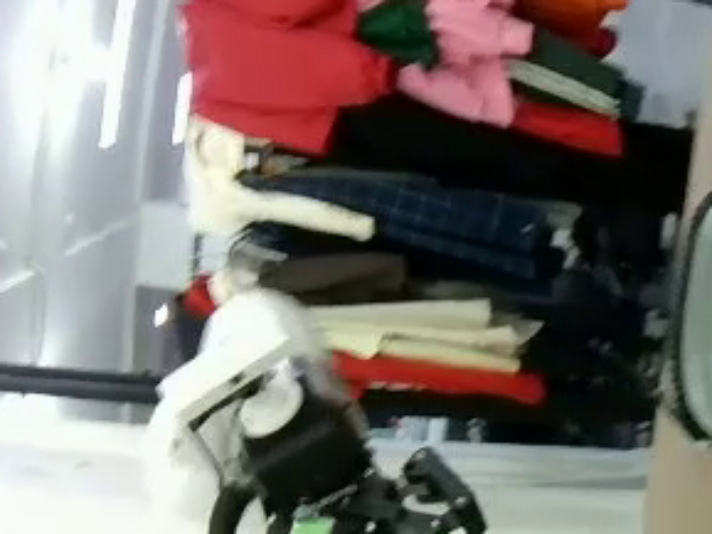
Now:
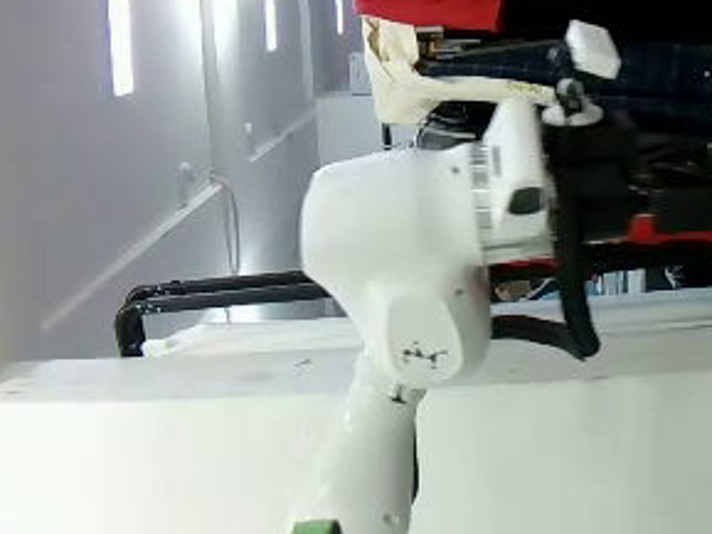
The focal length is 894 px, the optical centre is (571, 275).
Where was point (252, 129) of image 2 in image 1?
[73, 221]
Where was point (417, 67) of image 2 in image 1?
[238, 178]
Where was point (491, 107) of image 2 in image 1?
[306, 230]
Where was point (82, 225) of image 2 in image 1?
out of view
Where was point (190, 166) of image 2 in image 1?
[6, 246]
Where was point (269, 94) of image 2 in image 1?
[96, 190]
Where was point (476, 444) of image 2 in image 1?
out of view
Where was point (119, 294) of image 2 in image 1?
out of view
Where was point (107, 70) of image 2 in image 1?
out of view
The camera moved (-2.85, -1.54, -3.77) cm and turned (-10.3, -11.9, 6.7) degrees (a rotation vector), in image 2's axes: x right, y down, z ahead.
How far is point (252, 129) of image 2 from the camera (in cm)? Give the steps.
Match in image 1: (73, 221)
Lens distortion: too large to triangulate
Estimated depth ~ 433.8 cm
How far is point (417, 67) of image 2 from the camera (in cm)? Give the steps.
Match in image 1: (238, 178)
Lens distortion: too large to triangulate
Estimated depth ~ 180.8 cm
